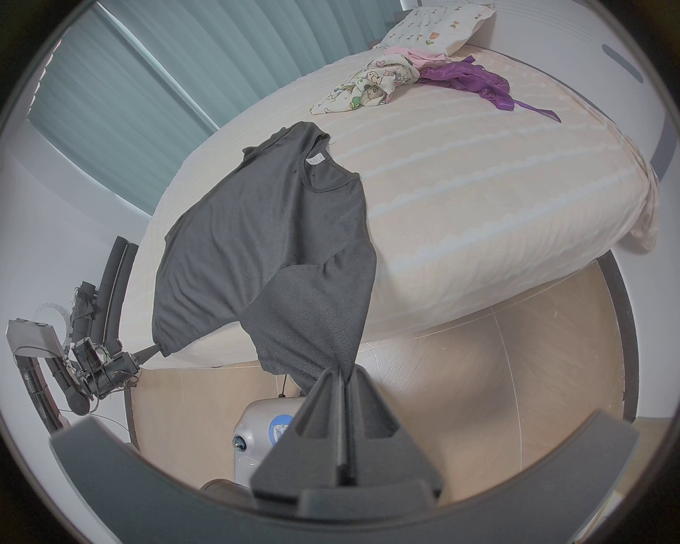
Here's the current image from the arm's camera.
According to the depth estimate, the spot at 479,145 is 20.8 cm from the camera.
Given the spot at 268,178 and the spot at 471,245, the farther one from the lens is the spot at 268,178.
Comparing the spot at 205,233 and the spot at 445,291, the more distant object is the spot at 205,233.
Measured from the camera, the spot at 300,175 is 30.0 cm away.
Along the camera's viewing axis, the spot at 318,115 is 40.7 cm out.
